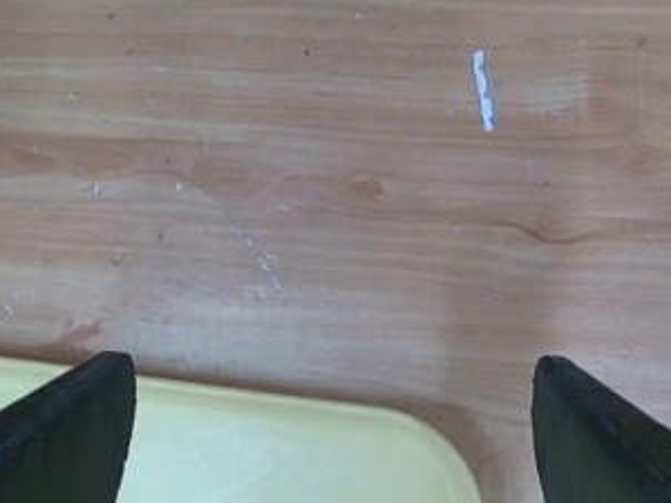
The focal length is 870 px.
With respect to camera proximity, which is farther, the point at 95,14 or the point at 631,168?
the point at 95,14

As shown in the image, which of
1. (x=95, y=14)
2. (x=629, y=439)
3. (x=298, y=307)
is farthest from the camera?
(x=95, y=14)

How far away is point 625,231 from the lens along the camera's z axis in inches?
10.40

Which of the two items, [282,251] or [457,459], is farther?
[282,251]

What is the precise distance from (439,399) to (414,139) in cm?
8.3

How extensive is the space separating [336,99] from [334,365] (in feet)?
0.282

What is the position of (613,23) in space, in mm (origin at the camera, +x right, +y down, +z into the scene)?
(87, -71, 269)

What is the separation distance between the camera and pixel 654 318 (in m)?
0.261

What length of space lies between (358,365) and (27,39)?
0.529 feet

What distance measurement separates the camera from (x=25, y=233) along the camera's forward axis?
301mm

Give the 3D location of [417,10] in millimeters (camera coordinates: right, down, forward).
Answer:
(27, -78, 281)

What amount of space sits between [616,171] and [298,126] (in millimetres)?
102

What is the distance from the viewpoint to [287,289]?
0.283 m

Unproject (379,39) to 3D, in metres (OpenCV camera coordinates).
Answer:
(0.014, -0.069, 0.283)

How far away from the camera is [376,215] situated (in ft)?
0.915

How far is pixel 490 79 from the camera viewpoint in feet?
0.903

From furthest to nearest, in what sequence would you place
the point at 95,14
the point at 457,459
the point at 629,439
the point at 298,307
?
the point at 95,14, the point at 298,307, the point at 457,459, the point at 629,439

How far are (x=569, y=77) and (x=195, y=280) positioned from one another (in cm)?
13.7

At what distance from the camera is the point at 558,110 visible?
10.65 inches

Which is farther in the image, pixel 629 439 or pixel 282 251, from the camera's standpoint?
pixel 282 251

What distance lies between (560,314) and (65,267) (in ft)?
0.538

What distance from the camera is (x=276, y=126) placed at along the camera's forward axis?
0.287 m

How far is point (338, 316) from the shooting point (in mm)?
279
